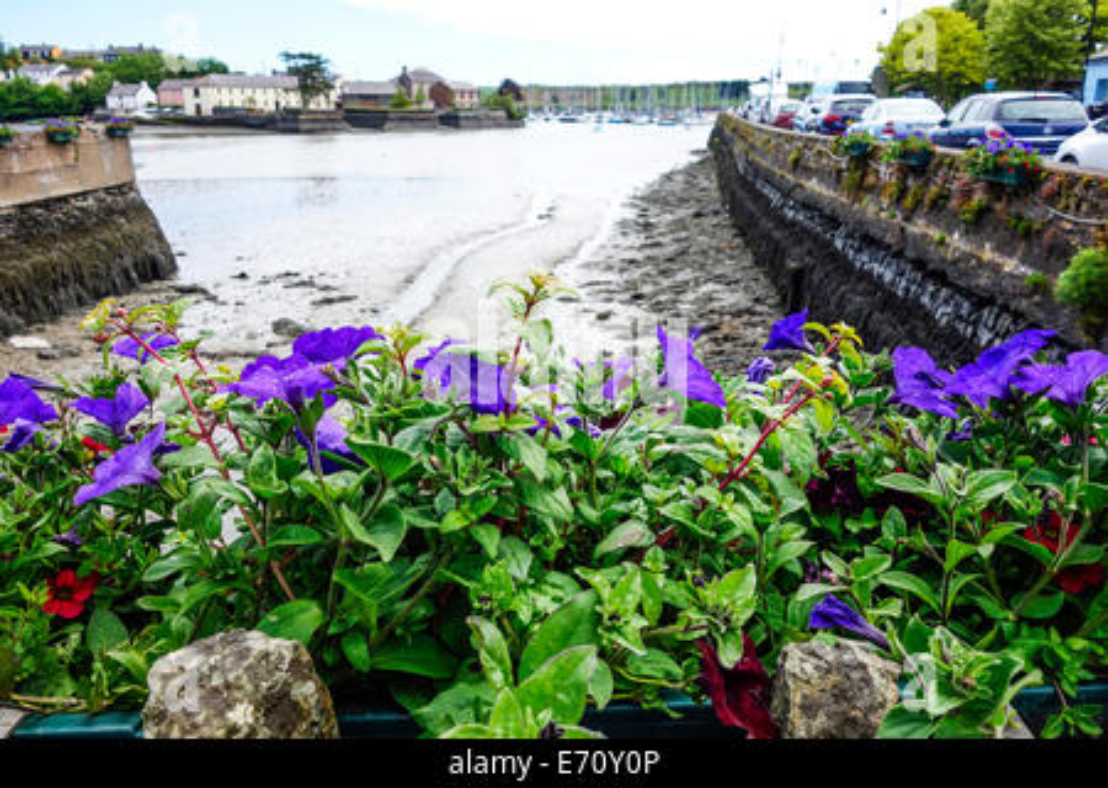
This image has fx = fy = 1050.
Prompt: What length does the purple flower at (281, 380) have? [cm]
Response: ~7.5 centimetres

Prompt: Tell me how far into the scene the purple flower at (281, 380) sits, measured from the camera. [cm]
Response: ~76.8 centimetres

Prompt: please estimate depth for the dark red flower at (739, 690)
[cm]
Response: ~76.1 centimetres

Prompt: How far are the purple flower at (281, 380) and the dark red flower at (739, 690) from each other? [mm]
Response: ~402 millimetres

